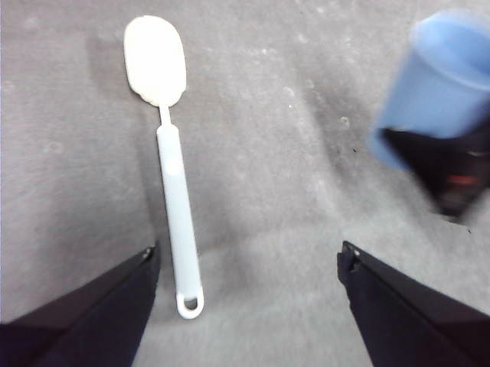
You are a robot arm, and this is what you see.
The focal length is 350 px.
<question>Determine how far the end effector tips are from the cup brush at (172, 183).
A) 0.113 m
B) 0.389 m
C) 0.258 m
D) 0.171 m</question>
<answer>D</answer>
